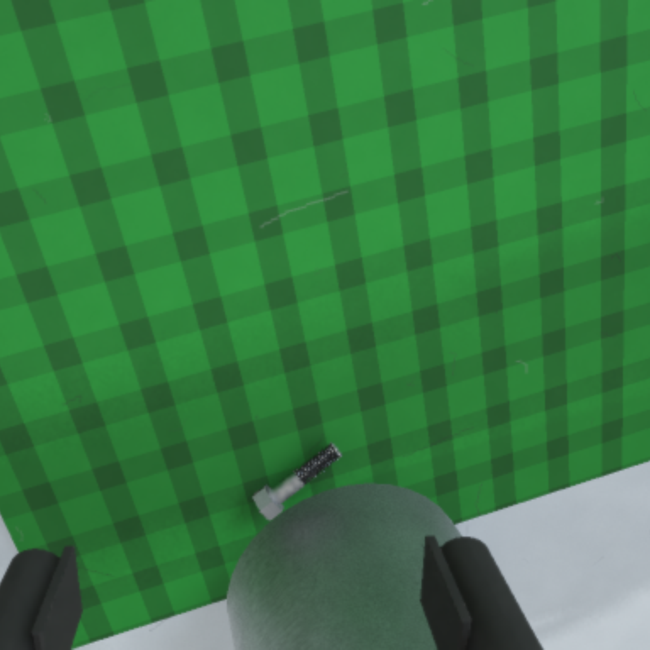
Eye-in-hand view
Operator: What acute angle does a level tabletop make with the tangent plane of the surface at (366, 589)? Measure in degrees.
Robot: 90
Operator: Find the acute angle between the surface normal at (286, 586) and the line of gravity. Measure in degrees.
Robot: 90
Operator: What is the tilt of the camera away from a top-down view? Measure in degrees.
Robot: 28
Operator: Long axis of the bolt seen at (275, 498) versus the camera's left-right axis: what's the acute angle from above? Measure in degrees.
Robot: 35
